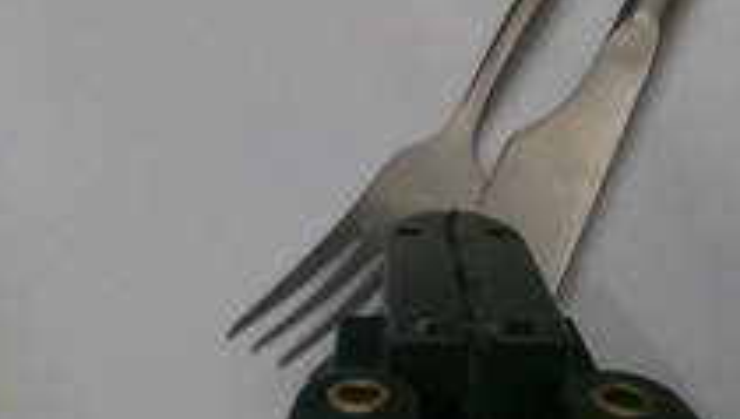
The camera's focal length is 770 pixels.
the knife at (576, 146) z-depth - 152 millimetres
greater camera distance (the spot at (195, 8), the spot at (139, 265)) - the spot at (195, 8)
camera depth of the fork at (417, 167) - 156 millimetres
depth reading for the spot at (667, 22) - 160 millimetres
camera depth of the spot at (174, 399) - 144 millimetres
the spot at (664, 22) depth - 160 millimetres
the knife at (576, 146) ↔ the fork at (417, 167) distance - 32 millimetres
the spot at (389, 93) distance from viewpoint - 167 millimetres
